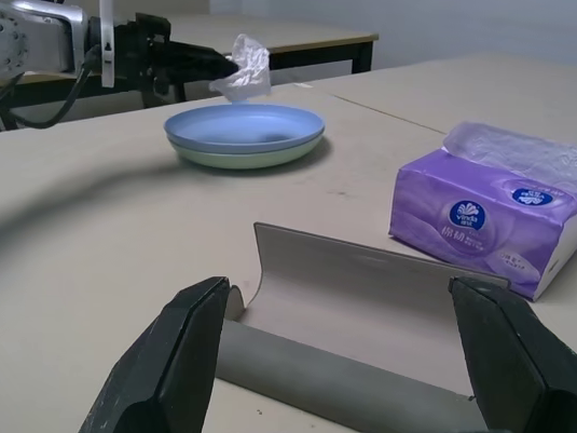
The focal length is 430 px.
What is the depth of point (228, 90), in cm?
43.7
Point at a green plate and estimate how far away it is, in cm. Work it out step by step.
Location: (242, 159)
Endpoints: (184, 157), (309, 151)
Apparent size = √((309 − 184)² + (157 − 151)²) = 125 px
Real size ≈ 14.2 cm
Distance = focal length × real size / apparent size = 430 × 14.2 / 125 = 48.8 cm
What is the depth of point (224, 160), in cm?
45.2
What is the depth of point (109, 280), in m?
0.310
